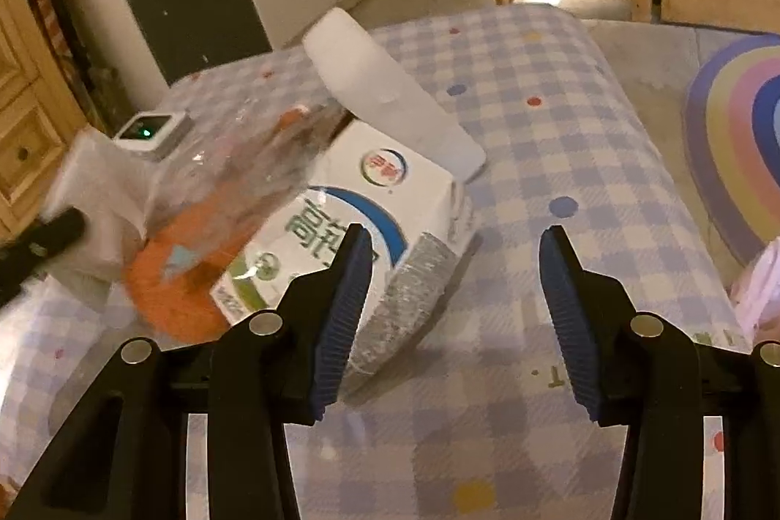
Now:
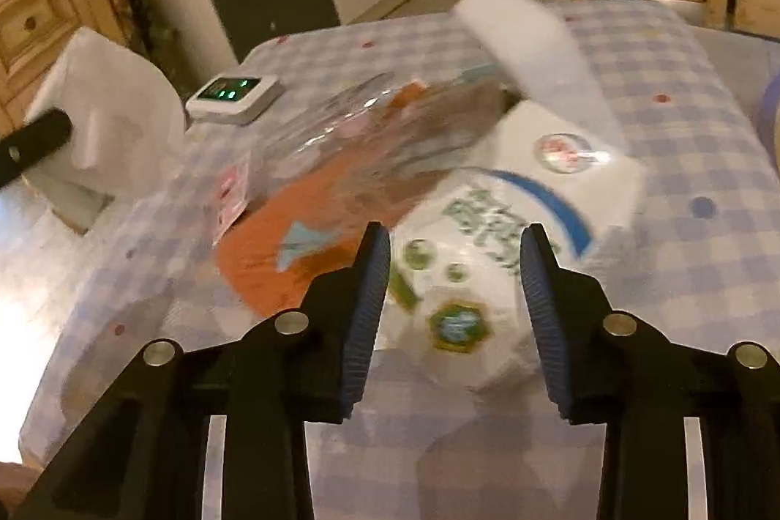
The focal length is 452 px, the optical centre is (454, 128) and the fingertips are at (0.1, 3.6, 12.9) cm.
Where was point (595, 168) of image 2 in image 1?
[409, 179]
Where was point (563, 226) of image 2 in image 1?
[382, 236]
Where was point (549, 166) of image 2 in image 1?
[371, 180]
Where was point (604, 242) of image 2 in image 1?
[419, 248]
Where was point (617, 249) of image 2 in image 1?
[434, 254]
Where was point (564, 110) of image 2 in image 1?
[391, 126]
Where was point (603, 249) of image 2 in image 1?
[417, 255]
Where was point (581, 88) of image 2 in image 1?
[411, 103]
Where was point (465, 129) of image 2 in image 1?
[309, 151]
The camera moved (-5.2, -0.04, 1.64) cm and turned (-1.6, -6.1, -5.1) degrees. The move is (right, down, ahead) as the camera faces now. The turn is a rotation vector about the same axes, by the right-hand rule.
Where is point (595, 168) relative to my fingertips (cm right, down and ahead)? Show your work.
Same point in image 1: (409, 179)
Lens distortion: small
Without the rotation = (409, 179) rotated by (1.6, 6.1, 5.1) degrees = (454, 164)
Disparity in x = 454 − 595 = -141 px
Pixels from centre = 454 − 454 = 0 px
Depth = (focal length × move right − pixels from centre × move ahead) ÷ disparity = (452 × (-5.2) − 0 × 1.64) ÷ (-141) = (-2350.4 − 0) ÷ (-141) = -2350.4 ÷ (-141) = 16.7 cm
Right of the camera ≈ 5.4 cm
Down from the camera ≈ 1.6 cm
From the fingertips = (right, down, depth) − fingertips = (5.4, 1.6, 16.7) − (0.1, 3.6, 12.9) = (5.3, -2.0, 3.8) cm
Between the fingers? no
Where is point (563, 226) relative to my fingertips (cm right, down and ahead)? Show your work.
Same point in image 1: (382, 236)
Lens distortion: small
Without the rotation = (382, 236) rotated by (1.6, 6.1, 5.1) degrees = (422, 217)
Disparity in x = 422 − 563 = -141 px
Pixels from centre = 422 − 454 = -32 px
Depth = (focal length × move right − pixels from centre × move ahead) ÷ disparity = (452 × (-5.2) − (-32) × 1.64) ÷ (-141) = (-2350.4 − (-52.48)) ÷ (-141) = -2297.92 ÷ (-141) = 16.3 cm
Right of the camera ≈ 4.1 cm
Down from the camera ≈ 3.7 cm
From the fingertips = (right, down, depth) − fingertips = (4.1, 3.7, 16.3) − (0.1, 3.6, 12.9) = (4.0, 0.1, 3.4) cm
Between the fingers? no
